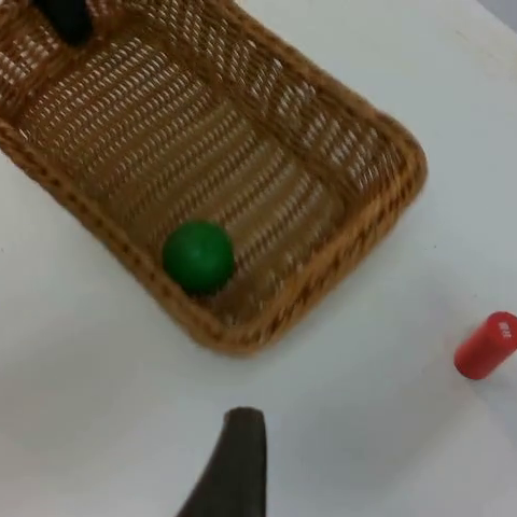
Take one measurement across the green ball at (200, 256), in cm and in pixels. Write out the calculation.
Actual size ≈ 5.5 cm
Endpoints: (174, 230), (225, 281)
Apparent size = √((225 - 174)² + (281 - 230)²) = 72 px
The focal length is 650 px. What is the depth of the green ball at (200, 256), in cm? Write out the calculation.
Depth = focal length · actual size / apparent size = 650 · 5.5 / 72 = 49.7 cm
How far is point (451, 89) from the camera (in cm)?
66.9
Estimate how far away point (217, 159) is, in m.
0.58
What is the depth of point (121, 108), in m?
0.60
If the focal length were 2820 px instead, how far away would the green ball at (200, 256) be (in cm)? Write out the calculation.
Depth = focal length · actual size / apparent size = 2820 · 5.5 / 72 = 215.4 cm
